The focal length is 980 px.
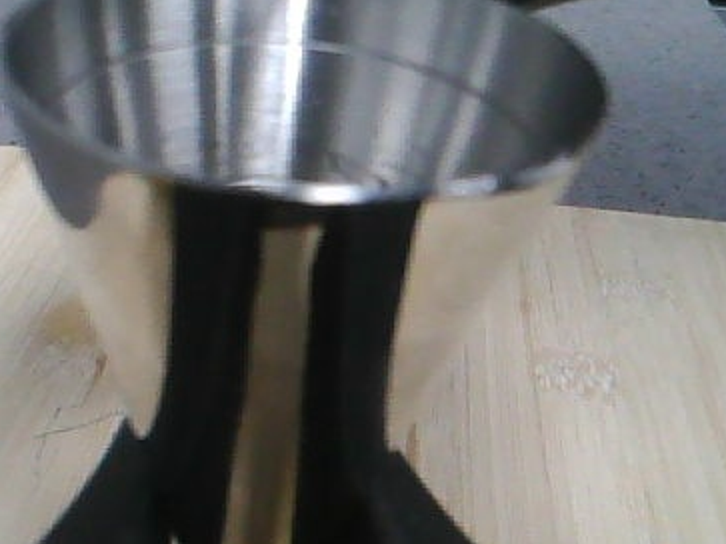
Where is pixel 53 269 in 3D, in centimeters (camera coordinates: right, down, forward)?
(-8.6, -0.1, 26.7)

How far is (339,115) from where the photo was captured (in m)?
0.100

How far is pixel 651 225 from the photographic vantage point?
1.037ft

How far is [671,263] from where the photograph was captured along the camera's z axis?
0.298 meters

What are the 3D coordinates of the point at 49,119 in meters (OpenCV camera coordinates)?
(-0.021, -0.010, 0.064)

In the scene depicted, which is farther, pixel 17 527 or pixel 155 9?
pixel 17 527

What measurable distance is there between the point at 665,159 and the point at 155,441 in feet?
1.130

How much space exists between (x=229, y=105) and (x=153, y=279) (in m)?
0.038

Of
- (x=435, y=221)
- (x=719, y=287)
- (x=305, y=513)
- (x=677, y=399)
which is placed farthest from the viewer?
(x=719, y=287)

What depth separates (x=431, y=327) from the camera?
7.5cm

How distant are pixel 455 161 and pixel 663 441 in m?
0.161

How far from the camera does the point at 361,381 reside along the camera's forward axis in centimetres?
7.5

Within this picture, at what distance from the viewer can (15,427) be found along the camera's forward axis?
21.7cm

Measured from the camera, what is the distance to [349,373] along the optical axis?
0.241 feet

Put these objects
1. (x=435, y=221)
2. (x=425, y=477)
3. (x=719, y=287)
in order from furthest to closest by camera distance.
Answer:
(x=719, y=287) → (x=425, y=477) → (x=435, y=221)

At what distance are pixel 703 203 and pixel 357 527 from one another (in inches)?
12.19

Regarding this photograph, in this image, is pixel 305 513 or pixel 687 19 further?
pixel 687 19

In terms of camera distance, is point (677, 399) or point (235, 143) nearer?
point (235, 143)

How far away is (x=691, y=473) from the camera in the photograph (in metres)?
0.228

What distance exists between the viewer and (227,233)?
60mm

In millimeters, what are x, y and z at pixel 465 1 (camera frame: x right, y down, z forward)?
(9, -25, 90)

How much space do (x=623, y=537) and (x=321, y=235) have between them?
0.169m

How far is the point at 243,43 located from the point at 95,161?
0.135 feet
